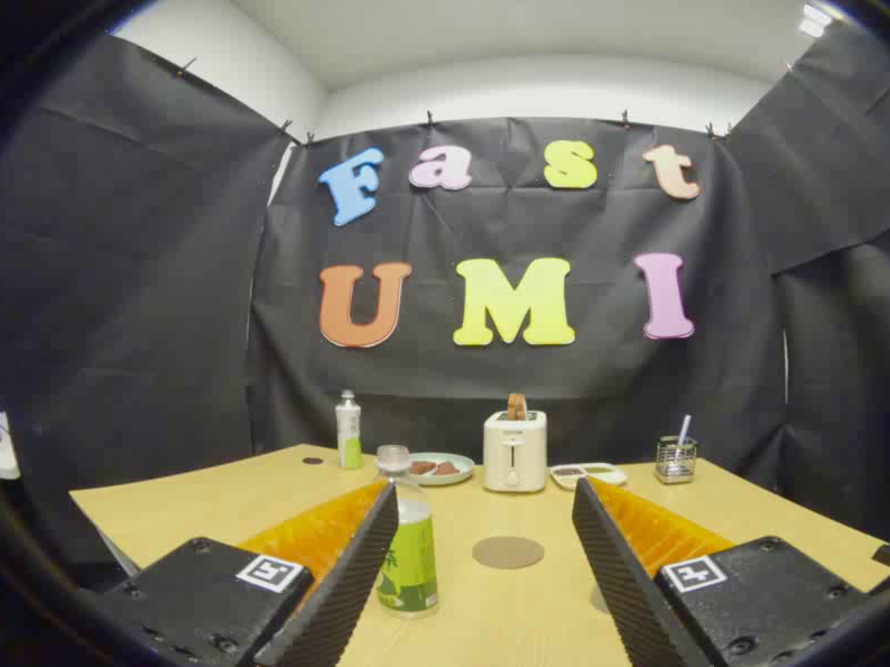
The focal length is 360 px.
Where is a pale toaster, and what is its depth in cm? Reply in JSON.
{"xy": [515, 451], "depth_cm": 65.9}
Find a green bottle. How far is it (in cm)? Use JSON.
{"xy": [392, 459], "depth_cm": 27.5}
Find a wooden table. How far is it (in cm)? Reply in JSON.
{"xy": [204, 505], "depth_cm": 39.3}
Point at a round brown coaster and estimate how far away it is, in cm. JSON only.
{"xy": [508, 553], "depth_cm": 39.8}
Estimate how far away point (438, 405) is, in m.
0.987
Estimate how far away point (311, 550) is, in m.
0.081
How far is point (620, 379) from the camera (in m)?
0.944
